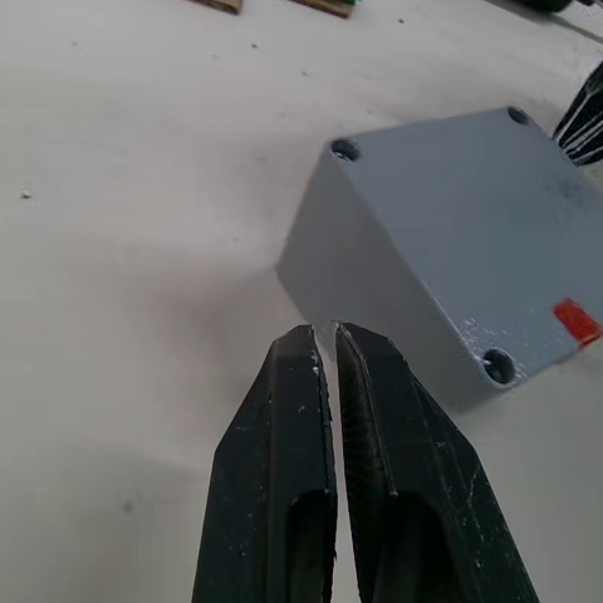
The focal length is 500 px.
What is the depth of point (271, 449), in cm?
6.4
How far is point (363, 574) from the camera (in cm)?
6.9
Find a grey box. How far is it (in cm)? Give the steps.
Pixel: (444, 235)
Opposite edges: (348, 139), (551, 364)
Apparent size = sqrt((551 - 348)^2 + (364 - 139)^2) = 303 px
Actual size ≈ 7.2 cm
Distance = focal length * actual size / apparent size = 500 * 7.2 / 303 = 11.9 cm
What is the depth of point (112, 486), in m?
0.116
